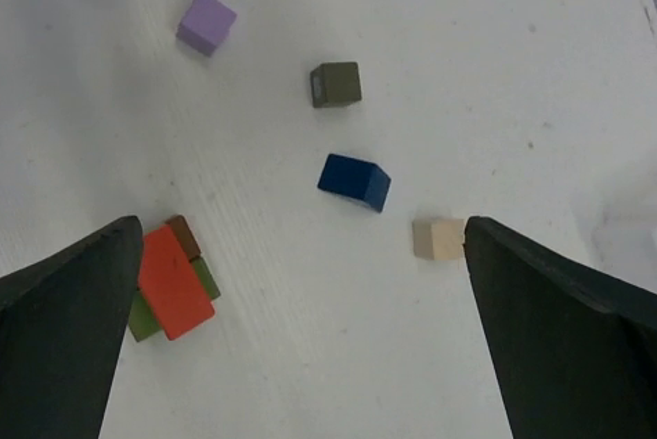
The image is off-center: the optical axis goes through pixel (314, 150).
(1) Describe the red-orange bar's position with the gripper's fingertips as the reference point: three values x, y, z in metres, camera axes x right, y down, z forward.
Solution: (-0.084, 0.064, 0.188)
